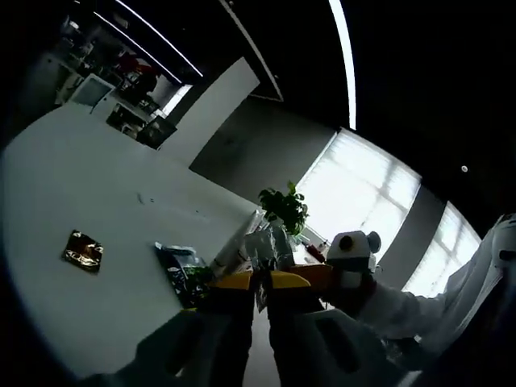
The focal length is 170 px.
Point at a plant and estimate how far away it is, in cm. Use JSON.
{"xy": [284, 211], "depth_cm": 109.3}
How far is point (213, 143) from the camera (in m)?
3.68
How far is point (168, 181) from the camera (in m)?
0.64
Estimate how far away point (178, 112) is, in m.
2.46
